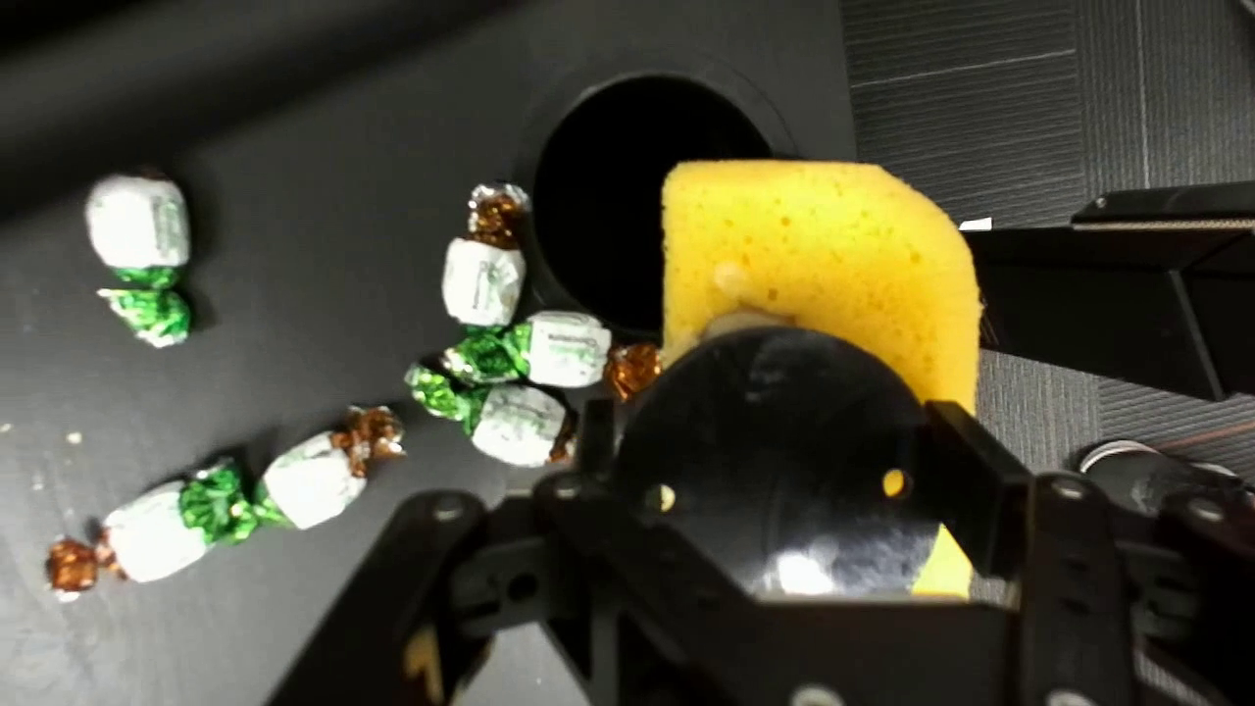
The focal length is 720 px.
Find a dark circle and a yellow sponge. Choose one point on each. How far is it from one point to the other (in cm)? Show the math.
Dark circle: at (655, 121), depth ≈ 20.6 cm
Yellow sponge: at (808, 241), depth ≈ 16.4 cm
Offset across the image ≈ 5.3 cm
Depth offset = 20.6 - 16.4 = 4.2 cm
Total distance = √(offset across the image² + depth offset²) = √(5.3² + 4.2²) = 6.8 cm
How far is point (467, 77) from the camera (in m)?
0.196
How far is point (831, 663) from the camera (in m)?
0.077
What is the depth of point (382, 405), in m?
0.206
